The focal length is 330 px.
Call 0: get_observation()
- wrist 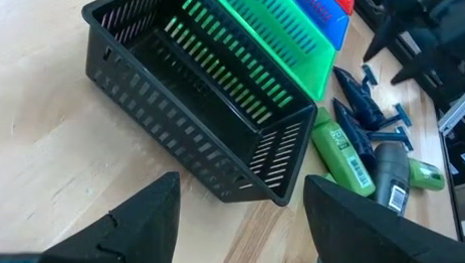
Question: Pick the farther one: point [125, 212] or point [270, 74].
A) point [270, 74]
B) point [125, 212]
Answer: A) point [270, 74]

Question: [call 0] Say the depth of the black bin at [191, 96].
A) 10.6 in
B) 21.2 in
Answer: A) 10.6 in

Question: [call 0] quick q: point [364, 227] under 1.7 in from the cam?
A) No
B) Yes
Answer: A) No

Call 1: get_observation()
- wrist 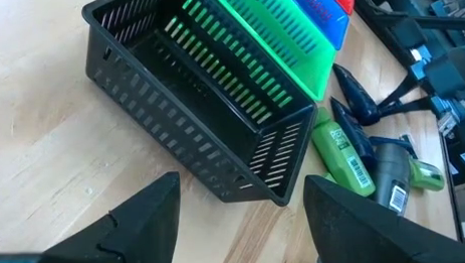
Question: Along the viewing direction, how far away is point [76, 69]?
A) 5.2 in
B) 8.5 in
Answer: B) 8.5 in

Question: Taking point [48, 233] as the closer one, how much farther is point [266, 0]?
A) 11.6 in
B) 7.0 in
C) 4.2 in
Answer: B) 7.0 in

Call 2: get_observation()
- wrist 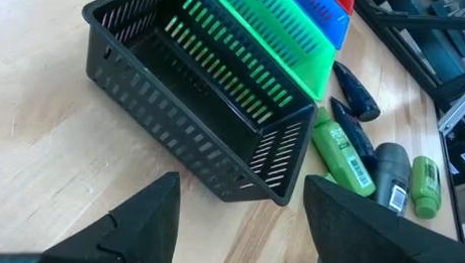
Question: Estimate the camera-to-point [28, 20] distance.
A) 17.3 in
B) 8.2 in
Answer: B) 8.2 in

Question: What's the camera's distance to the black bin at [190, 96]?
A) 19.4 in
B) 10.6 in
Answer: B) 10.6 in

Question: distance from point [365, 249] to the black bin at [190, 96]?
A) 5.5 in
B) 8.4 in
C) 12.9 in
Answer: B) 8.4 in

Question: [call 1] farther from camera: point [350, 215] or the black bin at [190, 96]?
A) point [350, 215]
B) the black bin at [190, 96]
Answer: B) the black bin at [190, 96]

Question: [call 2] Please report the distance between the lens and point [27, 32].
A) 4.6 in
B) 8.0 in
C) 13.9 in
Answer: B) 8.0 in

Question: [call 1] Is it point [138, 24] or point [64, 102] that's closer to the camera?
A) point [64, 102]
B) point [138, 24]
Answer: A) point [64, 102]

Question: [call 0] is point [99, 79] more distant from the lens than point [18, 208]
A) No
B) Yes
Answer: B) Yes

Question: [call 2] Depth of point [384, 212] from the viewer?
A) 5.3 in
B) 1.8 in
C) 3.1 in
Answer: C) 3.1 in

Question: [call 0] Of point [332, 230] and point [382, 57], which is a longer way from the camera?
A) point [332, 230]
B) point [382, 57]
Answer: B) point [382, 57]

